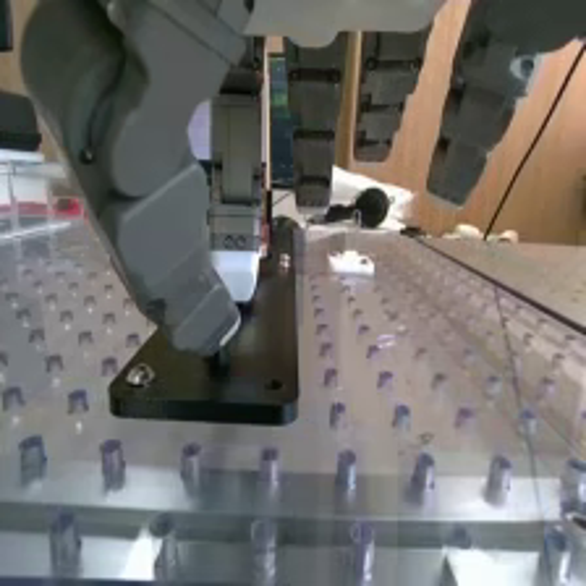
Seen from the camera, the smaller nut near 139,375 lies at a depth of 14cm.
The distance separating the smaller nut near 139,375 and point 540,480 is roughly 14cm.
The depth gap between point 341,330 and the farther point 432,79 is 237cm.
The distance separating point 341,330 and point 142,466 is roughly 13cm.
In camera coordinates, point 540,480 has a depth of 11cm.
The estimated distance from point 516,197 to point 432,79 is 101cm.
